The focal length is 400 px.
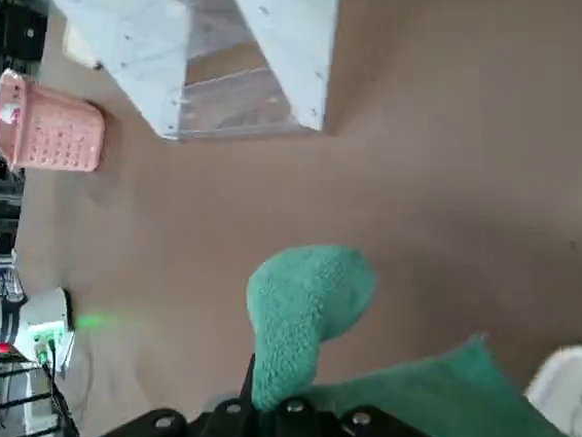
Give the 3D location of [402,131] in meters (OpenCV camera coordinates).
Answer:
(0.115, -0.090, 0.411)

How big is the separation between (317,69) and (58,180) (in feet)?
3.483

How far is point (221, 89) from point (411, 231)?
1.317 ft

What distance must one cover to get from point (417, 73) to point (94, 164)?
84.5 cm

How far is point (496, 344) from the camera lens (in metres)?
0.331

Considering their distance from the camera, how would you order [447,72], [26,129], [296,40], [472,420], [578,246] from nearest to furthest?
1. [472,420]
2. [578,246]
3. [447,72]
4. [296,40]
5. [26,129]

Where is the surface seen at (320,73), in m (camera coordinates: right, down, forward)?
(0.035, -0.172, 0.476)

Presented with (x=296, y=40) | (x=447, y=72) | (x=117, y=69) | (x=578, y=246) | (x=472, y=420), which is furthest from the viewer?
(x=117, y=69)

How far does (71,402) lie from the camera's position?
1.035 m

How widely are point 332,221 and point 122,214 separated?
58.7cm

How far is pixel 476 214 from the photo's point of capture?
352 millimetres

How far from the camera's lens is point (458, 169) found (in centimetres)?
36.7

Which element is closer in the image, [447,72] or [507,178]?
[507,178]

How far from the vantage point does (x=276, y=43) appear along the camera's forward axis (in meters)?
0.421

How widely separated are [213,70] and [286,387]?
63.0 cm

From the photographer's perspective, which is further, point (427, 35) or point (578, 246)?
point (427, 35)

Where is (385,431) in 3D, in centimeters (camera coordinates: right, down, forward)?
(2.3, 5.2, 9.4)

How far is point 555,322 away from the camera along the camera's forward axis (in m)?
0.302

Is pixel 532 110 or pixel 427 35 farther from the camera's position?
pixel 427 35

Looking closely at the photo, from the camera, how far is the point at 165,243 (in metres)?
0.739

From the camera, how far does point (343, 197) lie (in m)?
0.457

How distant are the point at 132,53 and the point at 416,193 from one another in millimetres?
519

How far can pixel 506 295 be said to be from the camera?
0.329 m
